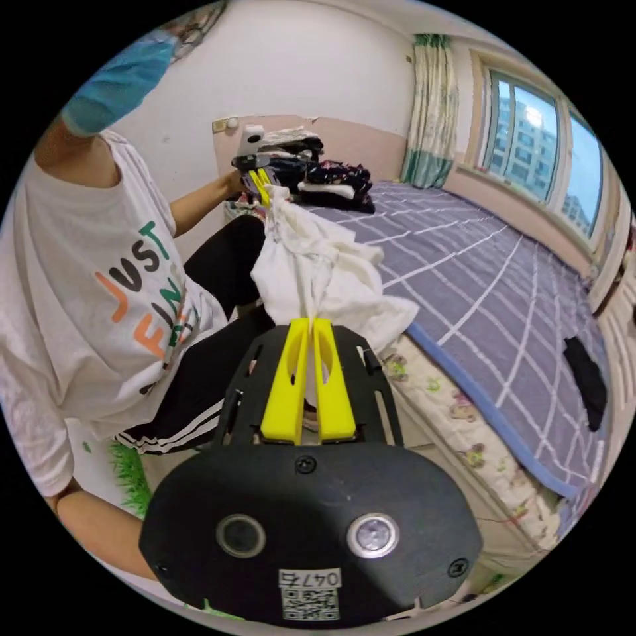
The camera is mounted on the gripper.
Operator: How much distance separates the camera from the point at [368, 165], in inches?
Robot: 87 in
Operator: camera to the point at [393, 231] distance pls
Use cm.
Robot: 100 cm
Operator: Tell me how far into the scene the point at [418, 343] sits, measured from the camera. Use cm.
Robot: 52 cm
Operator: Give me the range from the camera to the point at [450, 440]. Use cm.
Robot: 36 cm
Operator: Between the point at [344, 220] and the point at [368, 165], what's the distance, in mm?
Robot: 2196 mm
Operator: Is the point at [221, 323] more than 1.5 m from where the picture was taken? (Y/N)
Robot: N
